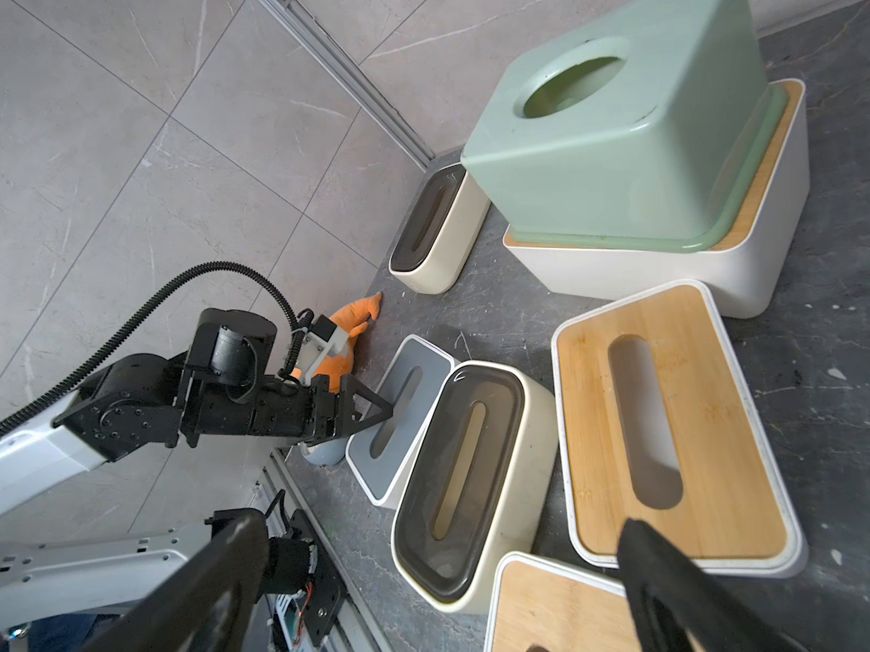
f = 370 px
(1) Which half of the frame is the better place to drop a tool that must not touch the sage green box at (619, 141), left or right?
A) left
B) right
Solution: A) left
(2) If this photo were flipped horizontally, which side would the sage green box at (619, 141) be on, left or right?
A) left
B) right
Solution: A) left
